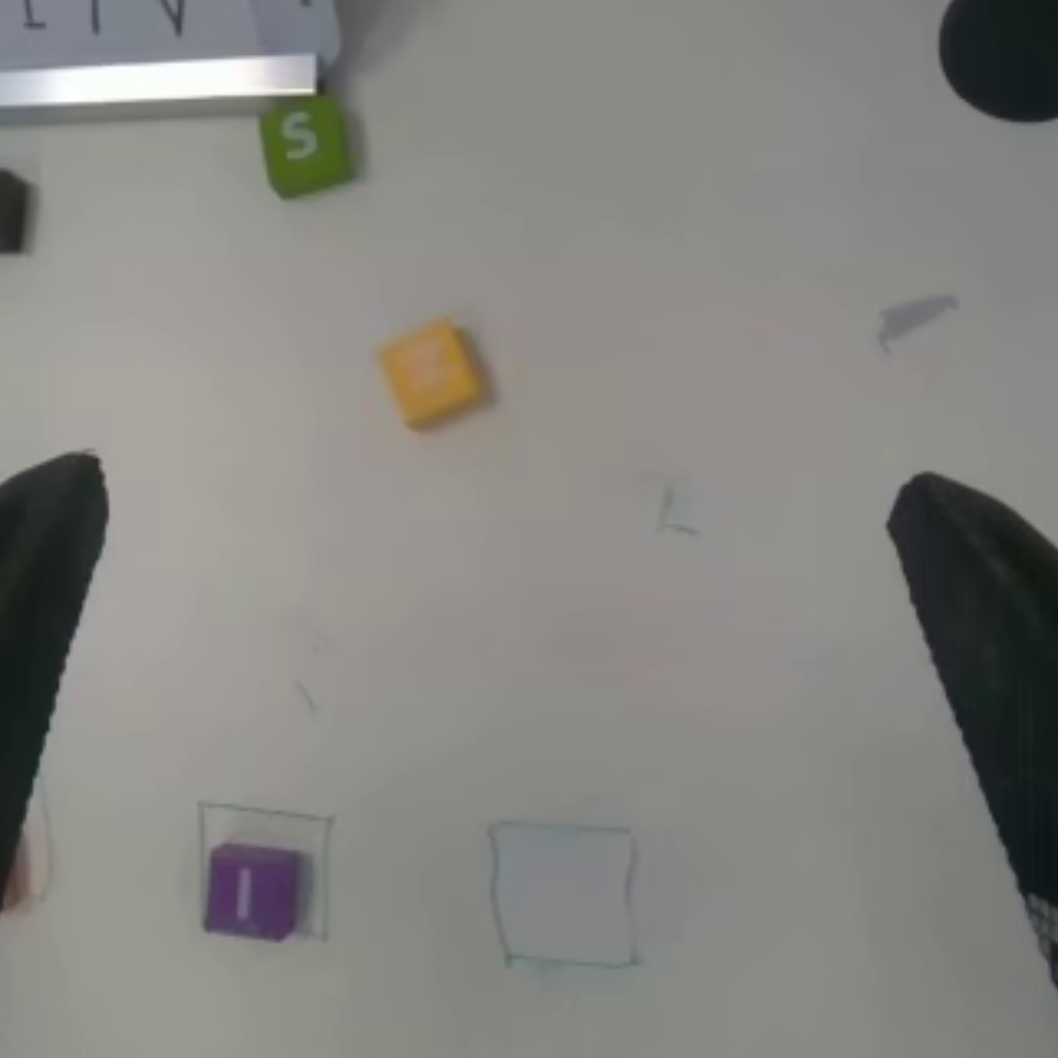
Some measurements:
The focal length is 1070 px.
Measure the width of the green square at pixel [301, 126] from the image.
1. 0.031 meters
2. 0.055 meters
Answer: 1
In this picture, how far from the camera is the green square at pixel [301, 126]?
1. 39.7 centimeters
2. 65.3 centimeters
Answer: 1
